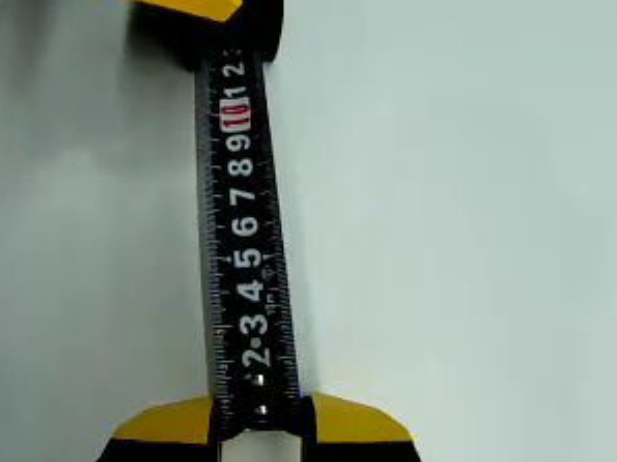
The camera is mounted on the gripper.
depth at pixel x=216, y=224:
0.122 meters
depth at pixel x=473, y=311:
0.148 meters
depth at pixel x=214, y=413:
0.097 meters
